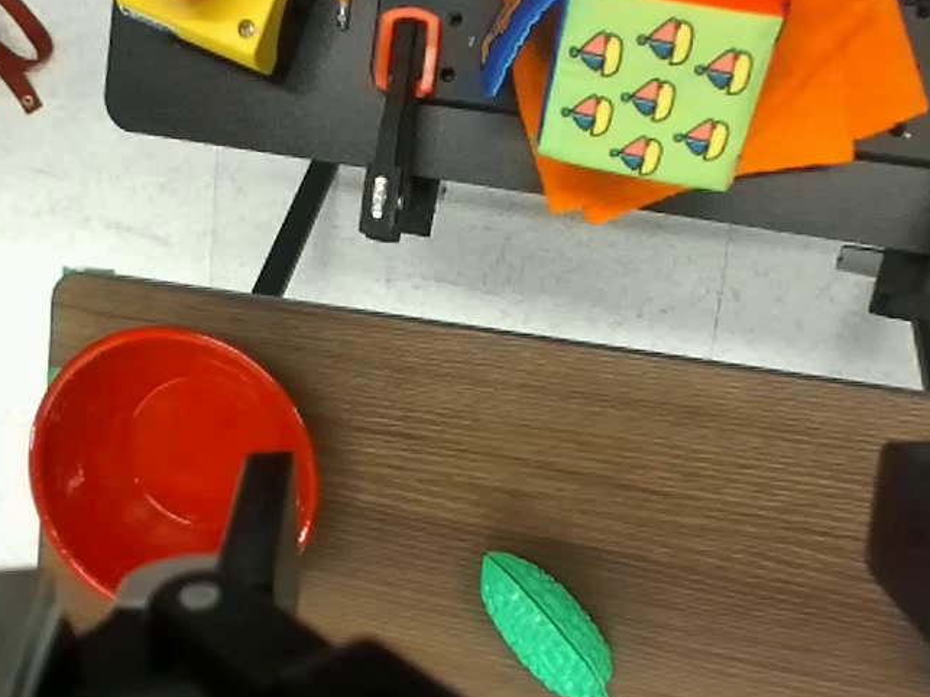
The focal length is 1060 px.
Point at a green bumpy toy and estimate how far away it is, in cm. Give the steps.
Pixel: (548, 628)
Edge pixels: (512, 653), (577, 602)
Size in pixels = sqrt((577 - 512)^2 + (653 - 602)^2) = 83 px
Actual size: about 4.4 cm
Depth = focal length * actual size / size in pixels = 1060 * 4.4 / 83 = 56.2 cm
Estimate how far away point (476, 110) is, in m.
0.53
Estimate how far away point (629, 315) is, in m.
1.21
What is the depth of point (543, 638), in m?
0.55
